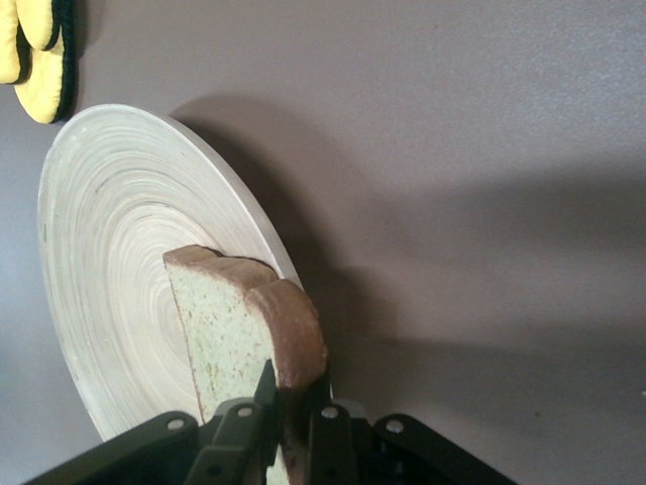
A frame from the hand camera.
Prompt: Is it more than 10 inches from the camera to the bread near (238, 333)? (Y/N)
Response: N

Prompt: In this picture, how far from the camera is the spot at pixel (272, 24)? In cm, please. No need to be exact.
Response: 19

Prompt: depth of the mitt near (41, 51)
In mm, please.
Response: 292

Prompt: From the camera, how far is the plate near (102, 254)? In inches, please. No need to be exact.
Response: 12

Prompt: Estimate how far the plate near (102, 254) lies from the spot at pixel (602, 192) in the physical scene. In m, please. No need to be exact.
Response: 0.32

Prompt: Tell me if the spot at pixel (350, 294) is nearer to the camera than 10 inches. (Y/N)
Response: Y

